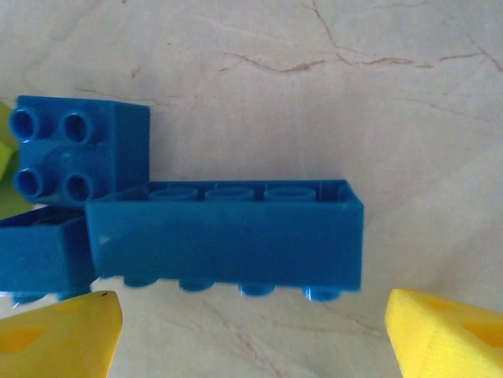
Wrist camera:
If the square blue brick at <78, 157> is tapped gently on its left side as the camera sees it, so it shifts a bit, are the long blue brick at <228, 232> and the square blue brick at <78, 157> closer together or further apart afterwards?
closer together
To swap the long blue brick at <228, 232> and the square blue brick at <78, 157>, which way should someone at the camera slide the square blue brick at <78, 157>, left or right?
right
